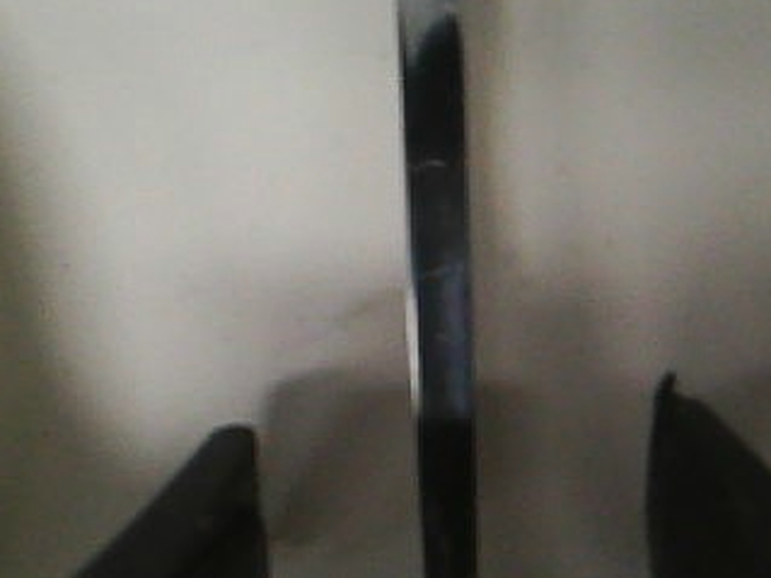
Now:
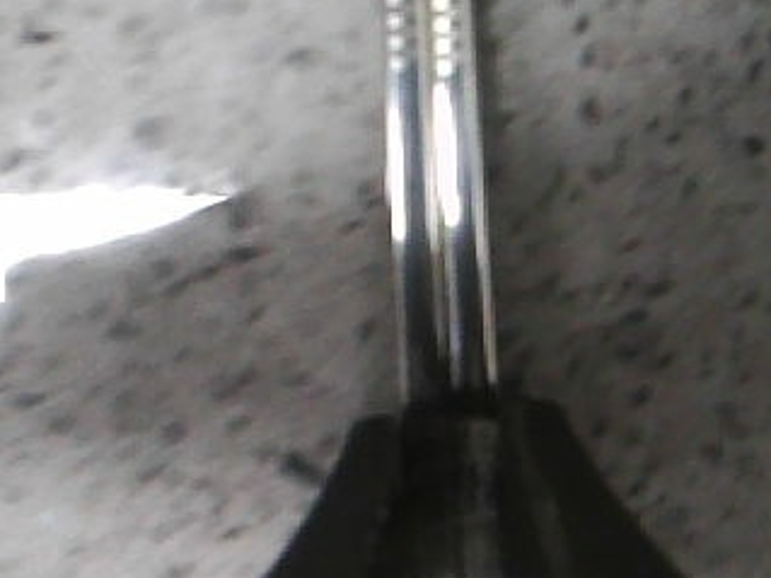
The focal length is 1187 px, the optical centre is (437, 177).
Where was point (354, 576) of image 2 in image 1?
on the gripper
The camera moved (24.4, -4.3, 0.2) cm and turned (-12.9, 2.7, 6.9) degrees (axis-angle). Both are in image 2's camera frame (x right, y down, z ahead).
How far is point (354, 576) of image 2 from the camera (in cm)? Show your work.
In image 1: it moves with the camera, so can't triangulate
Depth ≈ 8.3 cm
